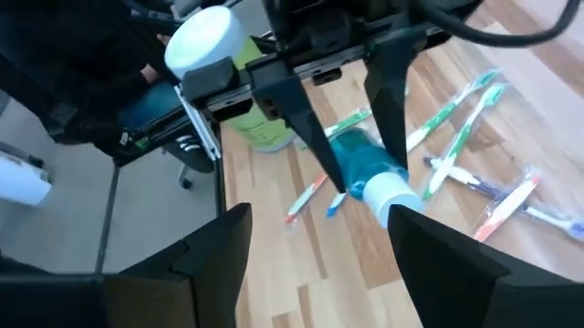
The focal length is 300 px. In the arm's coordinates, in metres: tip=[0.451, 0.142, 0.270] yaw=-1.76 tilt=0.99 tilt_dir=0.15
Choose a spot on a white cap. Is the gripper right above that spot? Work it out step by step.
White cap: pixel (388, 191)
Going straight down, the gripper lands at: (416, 301)
Offset right in the image ≈ 0.020 m, ignoring height (the point only appears left of the landing spot because of the viewpoint)
Offset up in the image ≈ 0.021 m
Image right, in the arm's axes = (cos(yaw), sin(yaw)) = (cos(-1.76), sin(-1.76)) = (-0.188, -0.982)
Image up, in the arm's axes = (-sin(yaw), cos(yaw)) = (0.982, -0.188)
Move = offset right · image right + offset up · image up = 0.020 · (-0.188, -0.982) + 0.021 · (0.982, -0.188) = (0.017, -0.024) m
New position = tip + move = (0.451, 0.142) + (0.017, -0.024) = (0.468, 0.118) m
Distance to move = √(0.017² + (-0.024)²) = 0.029 m
Lined up (within 0.02 m)? 0.029 ≥ 0.02, so no
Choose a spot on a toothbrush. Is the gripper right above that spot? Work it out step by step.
Toothbrush: pixel (494, 92)
Going straight down, the gripper lands at: (416, 301)
Offset right in the image ≈ 0.147 m
Offset up in the image ≈ 0.238 m
Image right, in the arm's axes = (cos(yaw), sin(yaw)) = (cos(-1.76), sin(-1.76)) = (-0.188, -0.982)
Image up, in the arm's axes = (-sin(yaw), cos(yaw)) = (0.982, -0.188)
Move = offset right · image right + offset up · image up = 0.147 · (-0.188, -0.982) + 0.238 · (0.982, -0.188) = (0.206, -0.189) m
New position = tip + move = (0.451, 0.142) + (0.206, -0.189) = (0.657, -0.047) m
Distance to move = √(0.206² + (-0.189)²) = 0.280 m
Lined up (within 0.02 m)? 0.280 ≥ 0.02, so no
